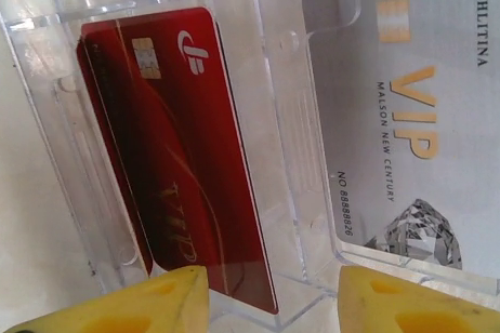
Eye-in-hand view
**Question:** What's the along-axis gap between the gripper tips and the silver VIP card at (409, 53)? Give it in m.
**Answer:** 0.040 m in the pointing direction.

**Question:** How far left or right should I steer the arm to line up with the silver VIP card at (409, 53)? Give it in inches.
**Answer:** Looks like 1.4 in right.

